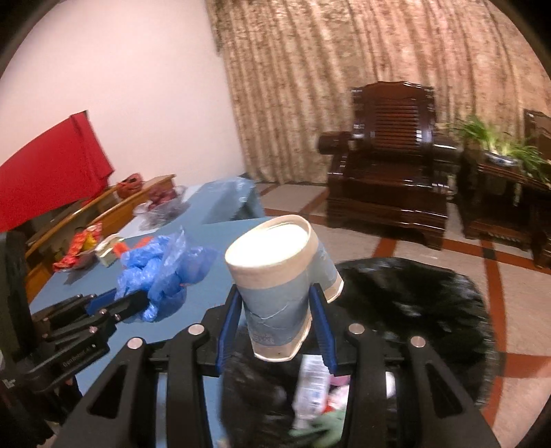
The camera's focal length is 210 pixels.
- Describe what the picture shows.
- Black grippers hold a crumpled plastic wrapper and pale cups in a room with a blue-covered surface, an open black bag with trash in it, a dark wooden chair and a patterned curtain.
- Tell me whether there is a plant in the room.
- Yes, there is.
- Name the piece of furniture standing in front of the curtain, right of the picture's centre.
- A dark wooden armchair.
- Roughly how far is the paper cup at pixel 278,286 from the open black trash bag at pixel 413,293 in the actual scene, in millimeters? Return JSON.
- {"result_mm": 280}
